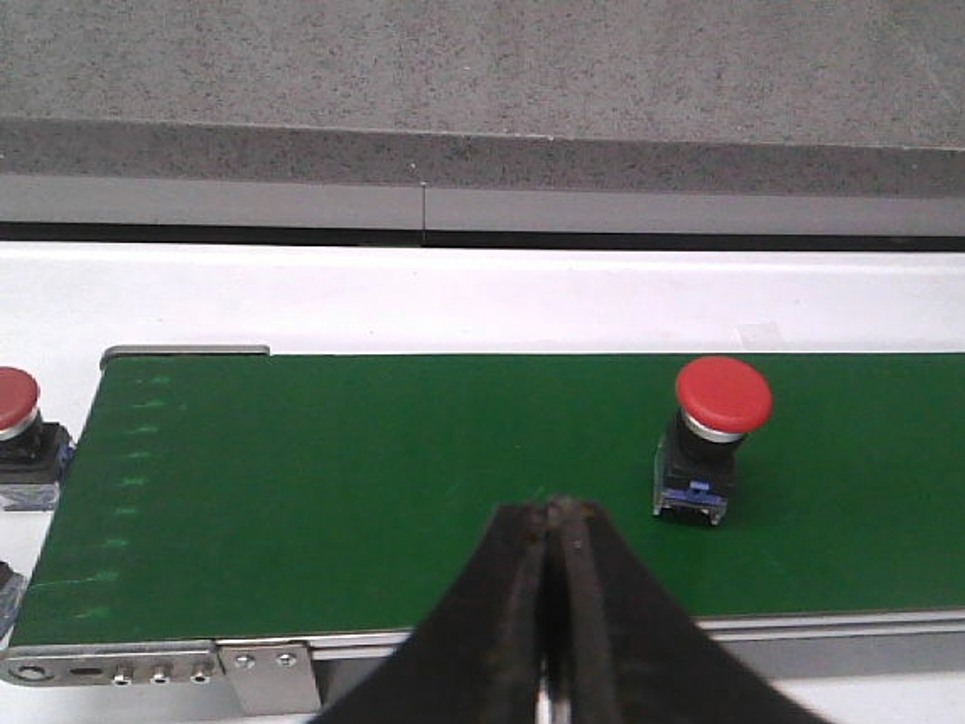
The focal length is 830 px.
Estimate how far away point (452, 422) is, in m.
0.399
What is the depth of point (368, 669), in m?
0.383
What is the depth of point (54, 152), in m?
0.500
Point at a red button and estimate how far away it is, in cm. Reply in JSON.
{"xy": [726, 392], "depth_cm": 34.0}
